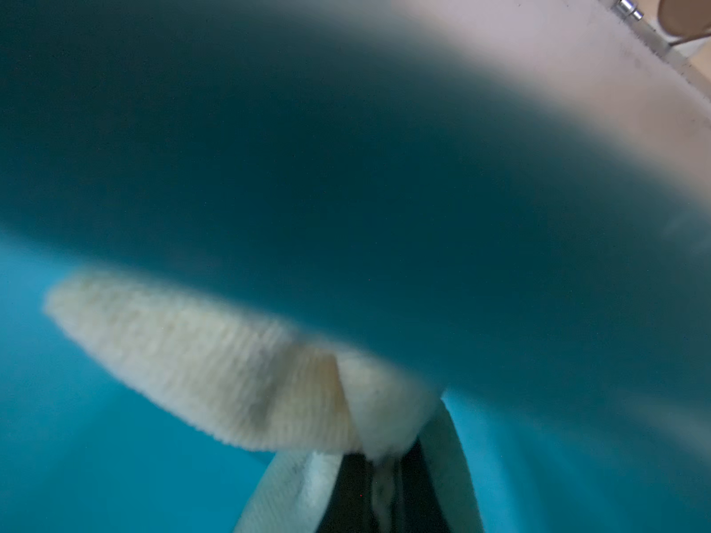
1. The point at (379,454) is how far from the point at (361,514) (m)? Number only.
0.012
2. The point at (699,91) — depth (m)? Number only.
0.269
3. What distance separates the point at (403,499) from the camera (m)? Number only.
0.070
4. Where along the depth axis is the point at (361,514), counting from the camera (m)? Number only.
0.066
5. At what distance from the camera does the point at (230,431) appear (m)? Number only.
0.079
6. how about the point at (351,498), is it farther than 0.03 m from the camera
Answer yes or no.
Yes
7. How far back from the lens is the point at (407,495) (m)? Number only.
0.071
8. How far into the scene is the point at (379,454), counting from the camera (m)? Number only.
0.075
